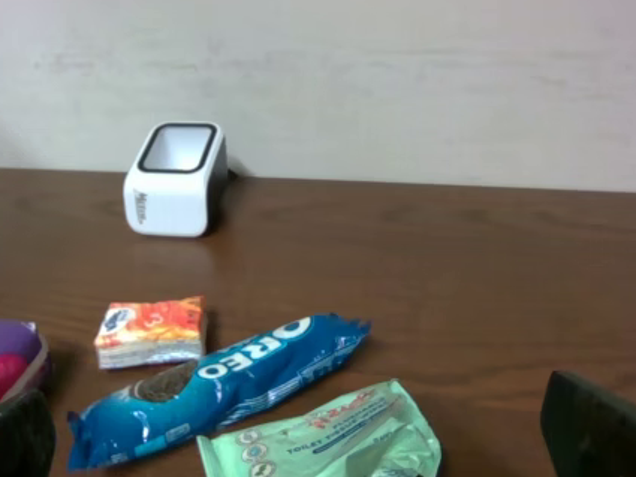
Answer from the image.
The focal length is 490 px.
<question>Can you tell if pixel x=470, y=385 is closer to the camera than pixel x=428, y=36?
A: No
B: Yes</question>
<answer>B</answer>
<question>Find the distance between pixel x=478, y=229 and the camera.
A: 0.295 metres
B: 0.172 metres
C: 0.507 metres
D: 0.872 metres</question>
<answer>C</answer>
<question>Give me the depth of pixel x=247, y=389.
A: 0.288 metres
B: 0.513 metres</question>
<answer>A</answer>
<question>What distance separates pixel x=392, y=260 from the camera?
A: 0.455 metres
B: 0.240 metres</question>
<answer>A</answer>
